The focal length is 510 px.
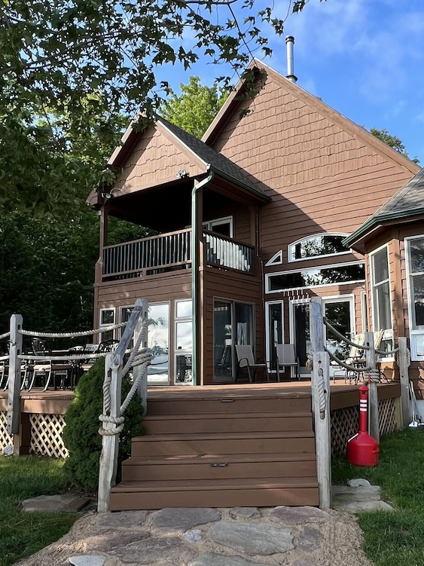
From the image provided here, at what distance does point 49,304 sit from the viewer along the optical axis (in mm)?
18020

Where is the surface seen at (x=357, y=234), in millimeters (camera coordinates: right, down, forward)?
(2930, -949, 9858)

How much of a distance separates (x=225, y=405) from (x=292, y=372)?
6.98m

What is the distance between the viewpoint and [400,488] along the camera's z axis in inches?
185

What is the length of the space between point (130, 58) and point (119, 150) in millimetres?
8359

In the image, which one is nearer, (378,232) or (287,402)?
(287,402)

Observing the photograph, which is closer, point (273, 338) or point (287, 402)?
point (287, 402)

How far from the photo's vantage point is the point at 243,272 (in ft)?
42.8

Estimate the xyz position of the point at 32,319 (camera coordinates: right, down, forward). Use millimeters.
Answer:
(-5720, 1244, 17482)

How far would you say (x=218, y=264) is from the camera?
1247 cm

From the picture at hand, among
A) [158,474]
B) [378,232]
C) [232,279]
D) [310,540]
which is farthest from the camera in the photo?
[232,279]

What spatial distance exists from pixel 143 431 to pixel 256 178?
10046 millimetres

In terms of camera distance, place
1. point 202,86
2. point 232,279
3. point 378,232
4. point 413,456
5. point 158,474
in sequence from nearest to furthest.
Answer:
1. point 158,474
2. point 413,456
3. point 378,232
4. point 232,279
5. point 202,86

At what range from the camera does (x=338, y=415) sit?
21.0ft

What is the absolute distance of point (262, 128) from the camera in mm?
14128

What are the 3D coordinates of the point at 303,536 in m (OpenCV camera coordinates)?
(0.70, 1.93, 3.73)

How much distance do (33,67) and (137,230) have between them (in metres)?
15.8

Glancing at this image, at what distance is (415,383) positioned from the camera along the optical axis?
27.1ft

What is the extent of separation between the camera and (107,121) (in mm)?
6300

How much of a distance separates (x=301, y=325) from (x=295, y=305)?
21.2 inches

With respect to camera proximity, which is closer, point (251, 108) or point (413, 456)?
point (413, 456)

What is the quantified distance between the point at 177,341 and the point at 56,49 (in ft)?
25.4

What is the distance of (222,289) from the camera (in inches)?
485
